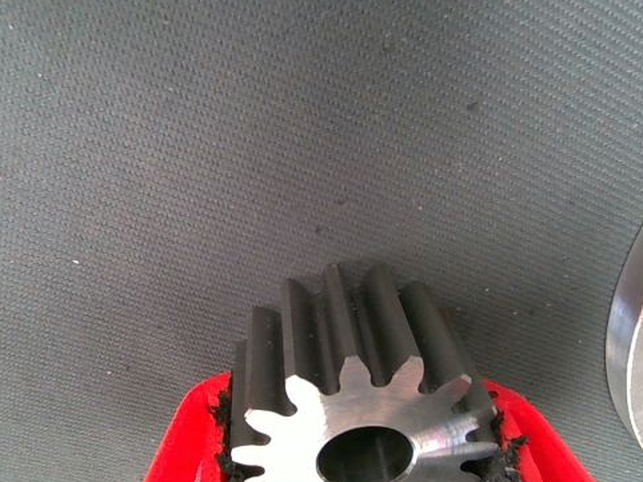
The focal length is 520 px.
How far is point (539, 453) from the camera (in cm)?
7.0
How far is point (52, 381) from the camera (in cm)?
9.8
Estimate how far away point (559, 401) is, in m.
0.111
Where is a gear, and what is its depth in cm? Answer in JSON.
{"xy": [363, 403], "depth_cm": 7.2}
